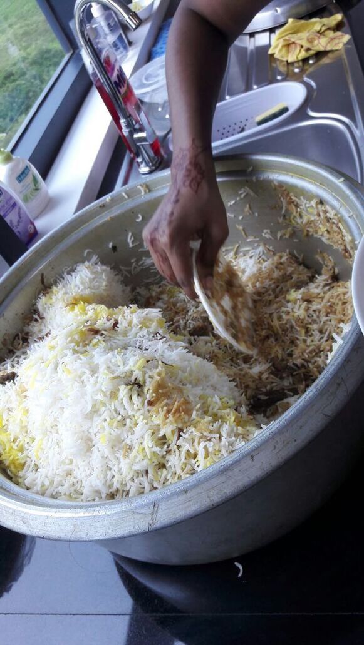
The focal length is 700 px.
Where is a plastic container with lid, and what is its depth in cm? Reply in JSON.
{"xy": [153, 92], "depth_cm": 150.4}
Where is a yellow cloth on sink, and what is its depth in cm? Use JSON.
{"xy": [307, 38], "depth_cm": 143.3}
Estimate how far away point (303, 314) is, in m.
1.05
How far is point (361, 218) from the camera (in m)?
0.92
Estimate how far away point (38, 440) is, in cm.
93.1
